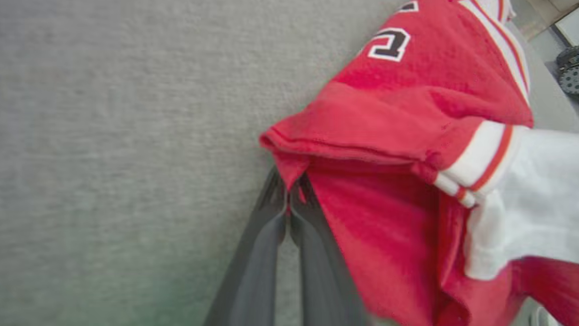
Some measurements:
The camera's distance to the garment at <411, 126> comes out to 10 cm.
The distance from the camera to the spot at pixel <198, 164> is 9 cm.
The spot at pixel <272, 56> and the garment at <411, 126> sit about 7 cm from each other.
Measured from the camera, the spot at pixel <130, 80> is 9 cm away.
